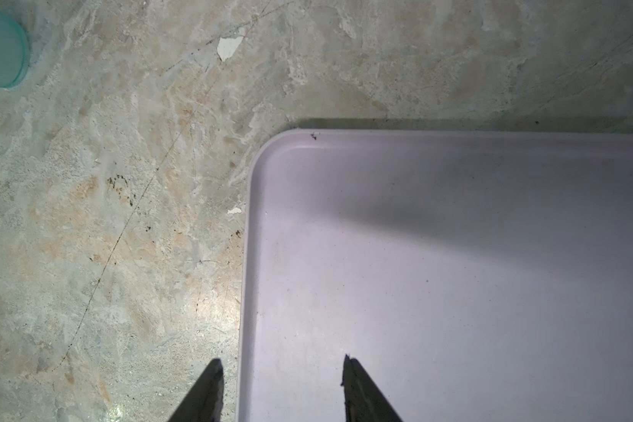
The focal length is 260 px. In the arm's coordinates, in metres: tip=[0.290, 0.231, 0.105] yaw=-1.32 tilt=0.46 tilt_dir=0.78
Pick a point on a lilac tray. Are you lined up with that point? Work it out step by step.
Lilac tray: pixel (443, 254)
Where the gripper would land: (311, 290)
Error right in the image ≈ 0.085 m
Error up in the image ≈ 0.028 m
Image right, in the arm's axes = (cos(yaw), sin(yaw)) = (cos(-1.32), sin(-1.32)) = (0.248, -0.969)
Image up, in the arm's axes = (-sin(yaw), cos(yaw)) = (0.969, 0.248)
Move = error right × image right + error up × image up = 0.085 × (0.248, -0.969) + 0.028 × (0.969, 0.248) = (0.048, -0.075) m
Target = tip + move = (0.290, 0.231) + (0.048, -0.075) = (0.338, 0.156) m
Length of the move = √(0.048² + (-0.075)²) = 0.089 m
Lined up (within 0.02 m)? 0.089 ≥ 0.02, so no
